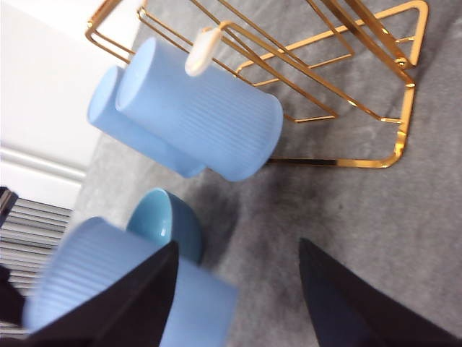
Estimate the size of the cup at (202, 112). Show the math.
True size ~ 12.3 cm
Opposite edges: (125, 73), (273, 149)
Size in the image = sqrt((273 - 125)**2 + (149 - 73)**2) = 166 px
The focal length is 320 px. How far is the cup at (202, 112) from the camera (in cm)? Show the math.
Distance = focal length * true size / size in the image = 320 * 12.3 / 166 = 23.7 cm
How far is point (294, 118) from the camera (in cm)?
30.6
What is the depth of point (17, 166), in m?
1.108
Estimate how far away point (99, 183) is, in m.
0.744
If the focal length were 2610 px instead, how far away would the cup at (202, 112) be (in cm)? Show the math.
Distance = focal length * true size / size in the image = 2610 * 12.3 / 166 = 193.4 cm
